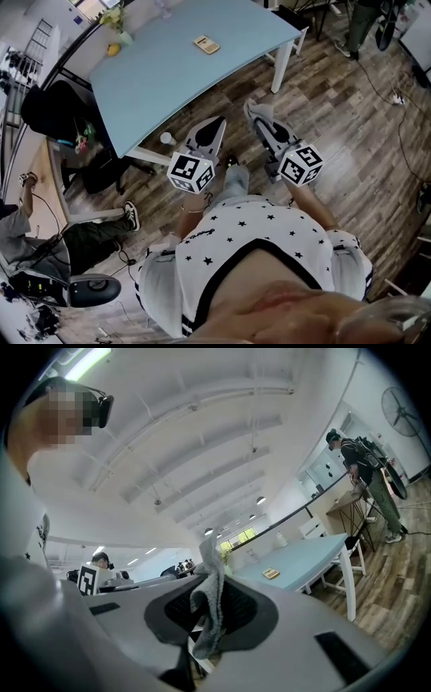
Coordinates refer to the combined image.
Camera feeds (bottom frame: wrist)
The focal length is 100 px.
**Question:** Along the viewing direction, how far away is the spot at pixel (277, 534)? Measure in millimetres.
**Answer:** 1040 millimetres

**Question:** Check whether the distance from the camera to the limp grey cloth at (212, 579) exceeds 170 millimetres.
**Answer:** No

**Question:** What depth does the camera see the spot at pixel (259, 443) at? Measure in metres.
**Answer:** 2.986 metres

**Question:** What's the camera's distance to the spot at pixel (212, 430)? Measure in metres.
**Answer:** 2.072 metres

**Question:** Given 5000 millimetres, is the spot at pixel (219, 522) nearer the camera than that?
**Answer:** No

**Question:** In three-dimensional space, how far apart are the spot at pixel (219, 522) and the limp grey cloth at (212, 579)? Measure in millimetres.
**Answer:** 6682 millimetres

